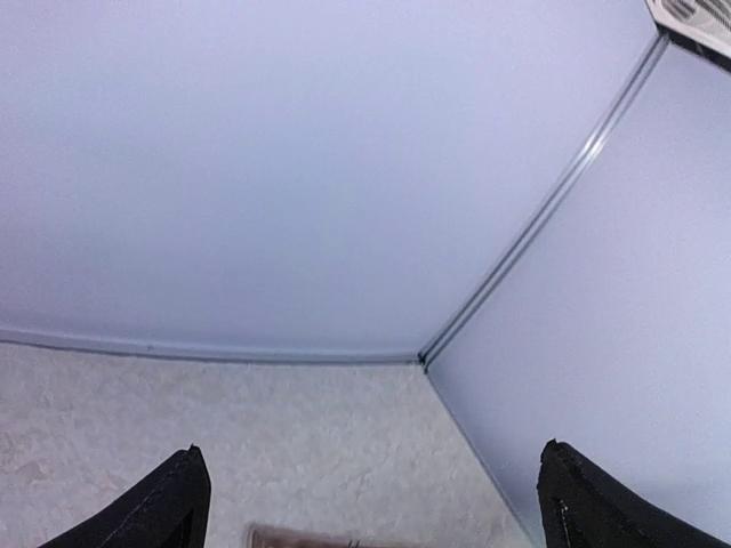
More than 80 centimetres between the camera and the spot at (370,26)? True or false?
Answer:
false
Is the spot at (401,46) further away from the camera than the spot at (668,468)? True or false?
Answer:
false
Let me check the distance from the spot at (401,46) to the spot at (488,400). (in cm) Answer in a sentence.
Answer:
In the real scene, the spot at (401,46) and the spot at (488,400) are separated by 73.3 centimetres, point to point.
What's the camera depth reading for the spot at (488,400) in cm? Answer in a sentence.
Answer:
The spot at (488,400) has a depth from the camera of 85.2 centimetres.
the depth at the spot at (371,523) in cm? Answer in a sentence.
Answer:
Along the camera's viewing axis, the spot at (371,523) is 52.2 centimetres out.
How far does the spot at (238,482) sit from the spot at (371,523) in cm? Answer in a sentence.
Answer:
From the spot at (371,523) to the spot at (238,482) it is 20.7 centimetres.
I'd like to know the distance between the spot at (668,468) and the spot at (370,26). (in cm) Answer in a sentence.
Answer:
The straight-line distance between the spot at (668,468) and the spot at (370,26) is 83.6 centimetres.
